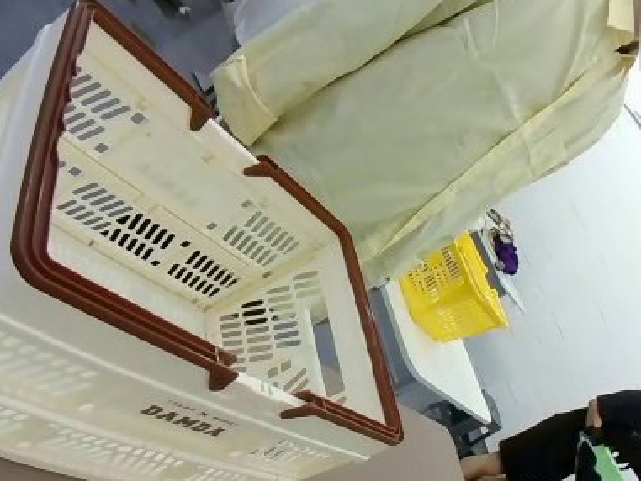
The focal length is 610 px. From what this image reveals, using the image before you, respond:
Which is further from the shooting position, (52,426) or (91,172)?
(91,172)

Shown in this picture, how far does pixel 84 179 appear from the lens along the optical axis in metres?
0.53

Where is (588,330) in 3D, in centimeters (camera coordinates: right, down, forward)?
(197.9, 64.0, 418.4)

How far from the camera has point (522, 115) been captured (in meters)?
0.81

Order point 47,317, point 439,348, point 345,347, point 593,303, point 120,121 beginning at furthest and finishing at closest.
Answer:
point 593,303
point 439,348
point 345,347
point 120,121
point 47,317

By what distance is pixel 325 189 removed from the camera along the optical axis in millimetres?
858

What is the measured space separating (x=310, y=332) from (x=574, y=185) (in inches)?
183.56

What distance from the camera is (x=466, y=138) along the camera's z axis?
81.7 centimetres

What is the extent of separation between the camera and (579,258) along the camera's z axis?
4.46 metres

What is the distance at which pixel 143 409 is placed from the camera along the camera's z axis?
380mm

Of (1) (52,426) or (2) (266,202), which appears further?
(2) (266,202)

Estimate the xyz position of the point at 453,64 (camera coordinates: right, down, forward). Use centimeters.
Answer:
(17.2, -23.6, 77.6)

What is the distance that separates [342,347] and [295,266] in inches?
4.93

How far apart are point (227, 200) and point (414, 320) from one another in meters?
1.03

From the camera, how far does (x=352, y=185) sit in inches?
33.63

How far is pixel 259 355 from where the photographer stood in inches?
25.47

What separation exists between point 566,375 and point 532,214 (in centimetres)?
141.2

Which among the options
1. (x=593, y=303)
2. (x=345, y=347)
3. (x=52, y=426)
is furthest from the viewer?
(x=593, y=303)

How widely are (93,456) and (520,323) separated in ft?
14.72

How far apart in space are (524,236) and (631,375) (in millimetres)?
1481

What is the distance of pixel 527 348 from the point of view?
4.41m

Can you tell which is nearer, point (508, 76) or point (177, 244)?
point (177, 244)

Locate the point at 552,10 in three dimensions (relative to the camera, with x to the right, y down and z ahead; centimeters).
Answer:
(30.5, -31.8, 74.6)
